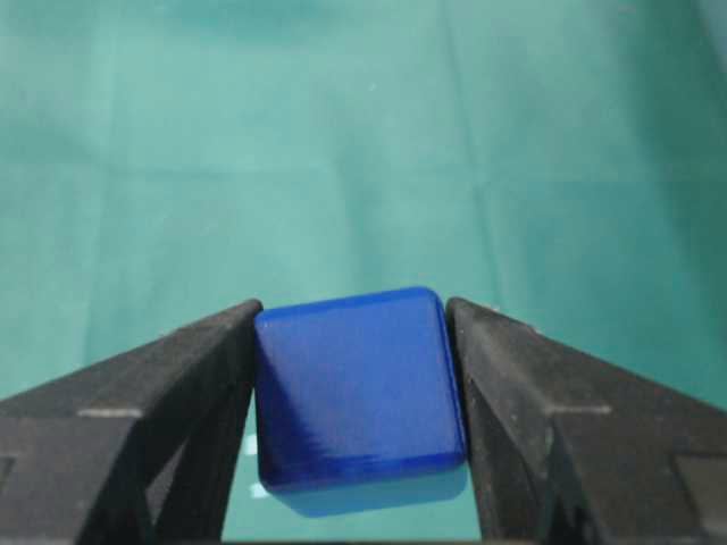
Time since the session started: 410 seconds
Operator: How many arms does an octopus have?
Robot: An octopus has eight arms.
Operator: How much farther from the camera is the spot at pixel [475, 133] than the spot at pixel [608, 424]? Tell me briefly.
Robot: Looks like 40.2 cm.
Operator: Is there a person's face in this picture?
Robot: No, there is no face in the picture.
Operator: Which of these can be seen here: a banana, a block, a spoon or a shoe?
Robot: Block
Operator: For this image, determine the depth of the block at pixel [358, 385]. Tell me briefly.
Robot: I'd estimate 14.1 cm.
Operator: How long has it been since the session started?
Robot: It has been 410 seconds since the session started.
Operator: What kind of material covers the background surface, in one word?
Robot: Cloth
